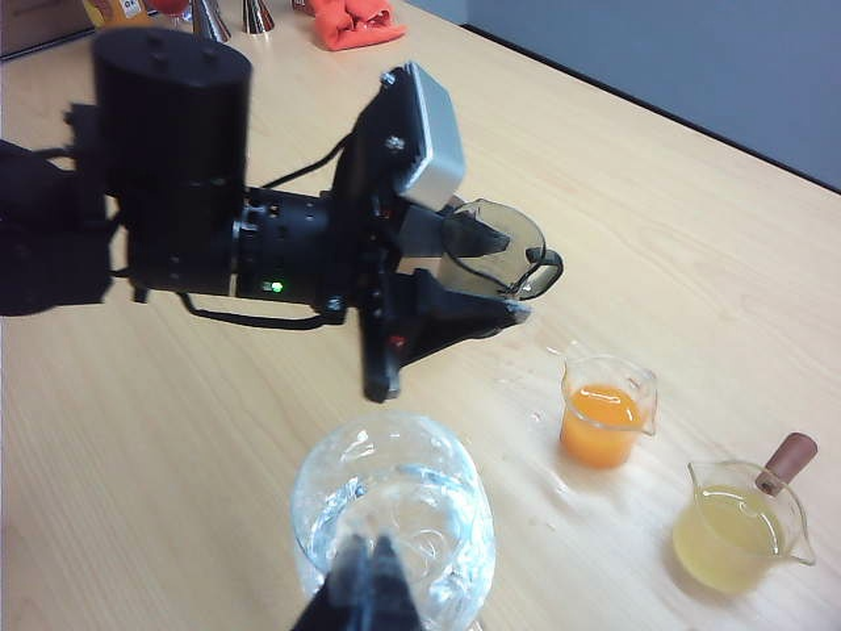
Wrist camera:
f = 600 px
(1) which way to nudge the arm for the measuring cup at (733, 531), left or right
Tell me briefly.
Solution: With respect to the fingers, the measuring cup at (733, 531) is located on the right.
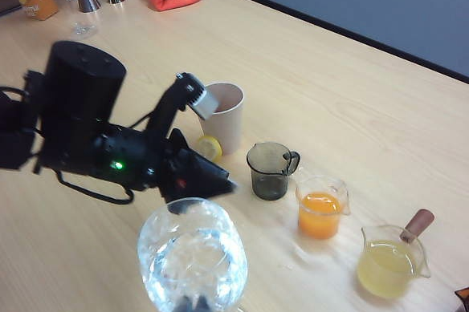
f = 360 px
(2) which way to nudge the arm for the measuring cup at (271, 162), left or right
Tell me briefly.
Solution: With respect to the fingers, the measuring cup at (271, 162) is located on the right.
